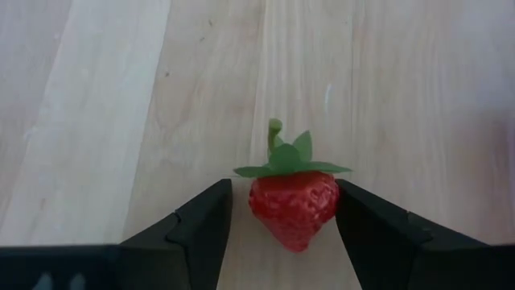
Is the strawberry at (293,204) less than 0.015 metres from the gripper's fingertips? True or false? false
